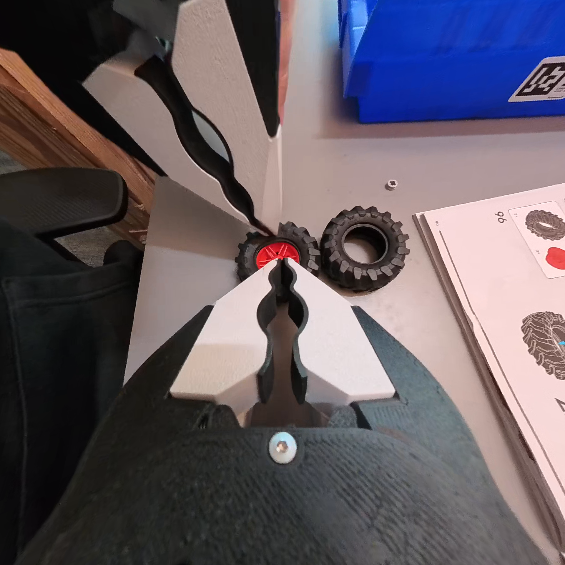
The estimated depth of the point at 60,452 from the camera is 13 centimetres.
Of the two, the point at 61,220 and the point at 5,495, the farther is the point at 61,220.
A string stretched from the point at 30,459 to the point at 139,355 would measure 7 centimetres.
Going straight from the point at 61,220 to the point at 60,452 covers 22 centimetres.
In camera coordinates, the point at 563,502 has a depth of 11 centimetres.
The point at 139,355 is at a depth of 16 centimetres.
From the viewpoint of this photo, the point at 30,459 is 12 centimetres away.
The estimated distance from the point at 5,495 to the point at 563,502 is 26 centimetres.
